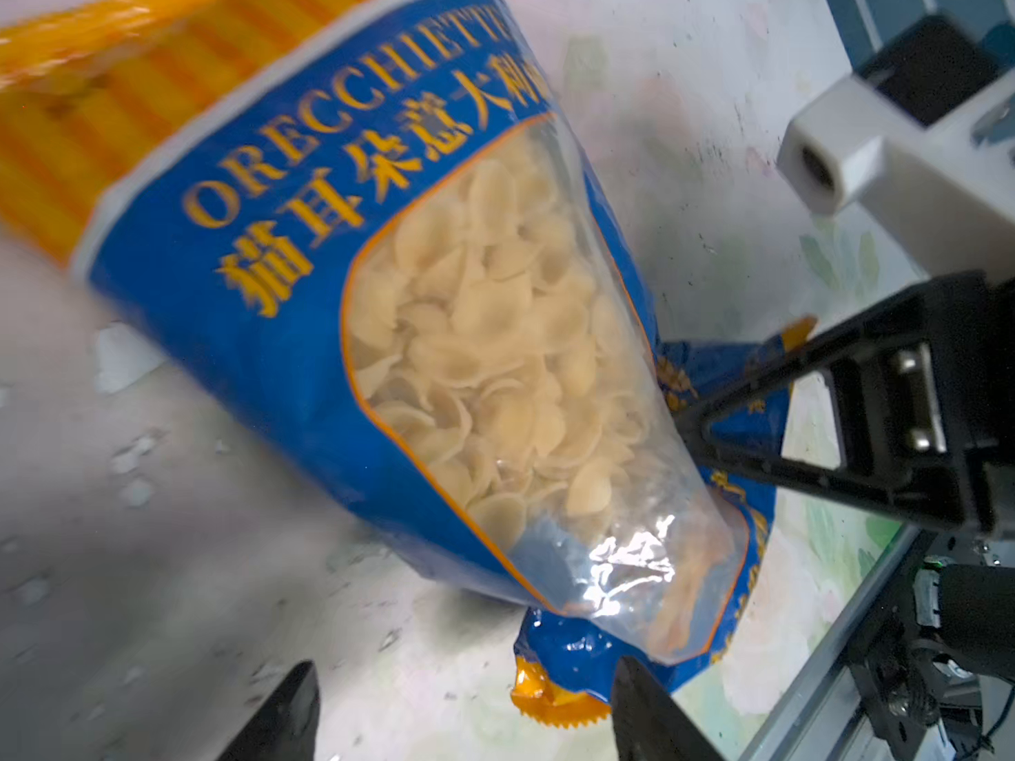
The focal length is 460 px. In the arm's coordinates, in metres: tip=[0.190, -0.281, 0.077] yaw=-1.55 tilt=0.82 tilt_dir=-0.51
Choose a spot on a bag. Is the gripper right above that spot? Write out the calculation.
Bag: at (280, 147)
Spot straight below the gripper: (359, 619)
Offset right in the picture ≈ -0.041 m
Offset up in the picture ≈ 0.110 m
Picture right, in the arm's axes = (cos(yaw), sin(yaw)) = (cos(-1.55), sin(-1.55)) = (0.021, -1.000)
Picture up, in the arm's axes = (-sin(yaw), cos(yaw)) = (1.000, 0.021)
Move = offset right × picture right + offset up × picture up = -0.041 × (0.021, -1.000) + 0.110 × (1.000, 0.021) = (0.109, 0.043) m
Goal = tip + move = (0.190, -0.281) + (0.109, 0.043) = (0.299, -0.238) m
Distance to move = √(0.109² + 0.043²) = 0.117 m
Lined up (within 0.02 m)? 0.117 ≥ 0.02, so no
